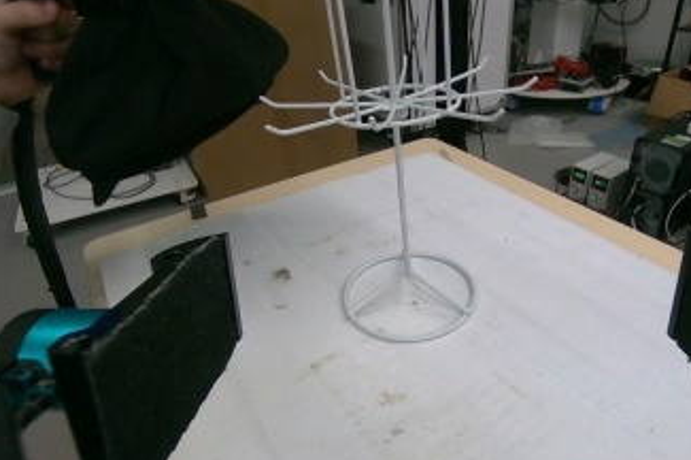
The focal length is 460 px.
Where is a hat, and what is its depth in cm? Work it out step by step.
Pixel: (173, 62)
Edges: (55, 152), (239, 6)
Span in pixels = √((239 − 55)² + (152 − 6)²) = 235 px
Physical span ≈ 20.1 cm
Depth = focal length × physical span ÷ span in pixels = 460 × 20.1 ÷ 235 = 39.3 cm
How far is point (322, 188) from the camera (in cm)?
69.1
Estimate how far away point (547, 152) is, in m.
2.52
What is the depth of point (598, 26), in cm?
349.5
